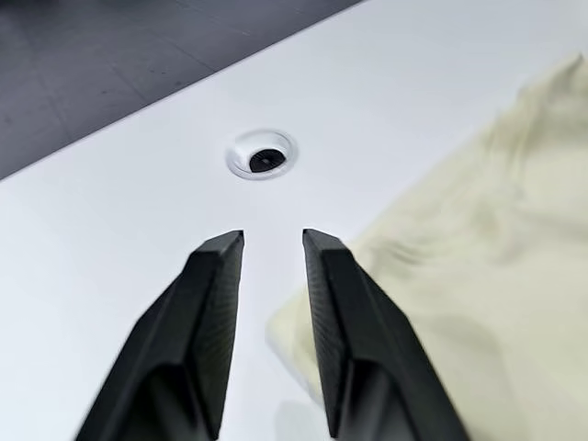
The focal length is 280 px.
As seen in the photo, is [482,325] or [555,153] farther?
[555,153]

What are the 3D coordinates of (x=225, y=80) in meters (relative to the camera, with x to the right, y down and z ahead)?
(-0.086, -0.196, 0.352)

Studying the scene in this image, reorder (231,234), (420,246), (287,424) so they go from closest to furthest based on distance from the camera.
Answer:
(231,234) < (287,424) < (420,246)

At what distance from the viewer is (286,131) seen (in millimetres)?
276

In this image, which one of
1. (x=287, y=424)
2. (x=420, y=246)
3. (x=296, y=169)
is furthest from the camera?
(x=296, y=169)

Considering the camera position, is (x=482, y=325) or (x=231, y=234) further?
(x=482, y=325)

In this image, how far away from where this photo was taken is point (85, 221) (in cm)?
23.5

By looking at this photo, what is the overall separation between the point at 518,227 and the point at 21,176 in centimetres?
44.0

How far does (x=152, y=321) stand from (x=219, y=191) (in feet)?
0.619

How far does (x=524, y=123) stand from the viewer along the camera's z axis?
23.8 cm

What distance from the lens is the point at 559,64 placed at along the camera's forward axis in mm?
287

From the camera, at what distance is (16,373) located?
6.49 inches

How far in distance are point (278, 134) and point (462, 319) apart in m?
0.219

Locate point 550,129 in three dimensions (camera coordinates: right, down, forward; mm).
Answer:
(215, -89, 230)

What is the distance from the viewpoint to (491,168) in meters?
0.213

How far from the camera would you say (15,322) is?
0.186 m

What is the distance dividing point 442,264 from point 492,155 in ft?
0.383

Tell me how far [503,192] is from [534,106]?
0.124m

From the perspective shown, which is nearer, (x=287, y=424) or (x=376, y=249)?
(x=287, y=424)

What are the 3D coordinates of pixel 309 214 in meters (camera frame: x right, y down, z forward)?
(0.012, -0.016, 0.211)

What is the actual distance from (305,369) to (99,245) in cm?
18.5

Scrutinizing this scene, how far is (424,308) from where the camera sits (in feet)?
0.507

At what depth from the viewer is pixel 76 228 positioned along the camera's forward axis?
0.232 m
